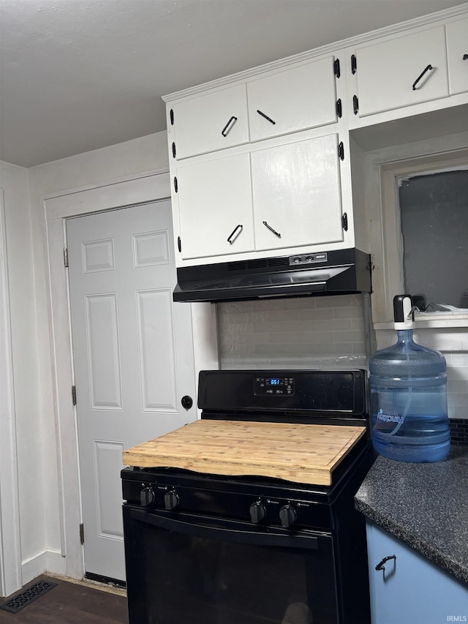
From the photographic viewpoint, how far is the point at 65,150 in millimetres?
2611

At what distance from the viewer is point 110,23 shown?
1518 mm

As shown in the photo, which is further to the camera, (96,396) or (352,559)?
(96,396)

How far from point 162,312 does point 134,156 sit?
82 cm

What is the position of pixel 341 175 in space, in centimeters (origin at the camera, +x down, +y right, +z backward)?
(-48, 38, -171)

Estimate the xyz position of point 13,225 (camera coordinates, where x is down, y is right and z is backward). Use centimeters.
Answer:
(-49, -125, -275)

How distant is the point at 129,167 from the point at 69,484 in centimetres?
178

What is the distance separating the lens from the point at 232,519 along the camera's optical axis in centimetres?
147

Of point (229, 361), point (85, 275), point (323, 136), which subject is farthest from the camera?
point (85, 275)

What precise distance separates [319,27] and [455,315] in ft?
3.74

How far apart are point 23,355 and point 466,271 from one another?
231cm

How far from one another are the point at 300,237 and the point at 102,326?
138cm

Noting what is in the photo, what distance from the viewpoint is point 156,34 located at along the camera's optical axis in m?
1.59

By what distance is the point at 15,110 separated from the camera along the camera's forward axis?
6.86ft

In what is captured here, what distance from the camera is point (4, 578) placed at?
2525mm

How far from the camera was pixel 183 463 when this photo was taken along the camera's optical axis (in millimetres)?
1563

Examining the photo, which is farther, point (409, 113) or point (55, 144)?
point (55, 144)

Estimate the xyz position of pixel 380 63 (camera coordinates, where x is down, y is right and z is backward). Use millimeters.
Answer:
(-833, 491, -1630)

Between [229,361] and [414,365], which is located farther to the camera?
[229,361]

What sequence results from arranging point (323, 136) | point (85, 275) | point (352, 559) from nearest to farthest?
point (352, 559)
point (323, 136)
point (85, 275)

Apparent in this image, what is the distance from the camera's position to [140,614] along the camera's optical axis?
1655 mm

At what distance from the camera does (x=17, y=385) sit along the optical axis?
8.87 ft

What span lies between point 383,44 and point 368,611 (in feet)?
6.02
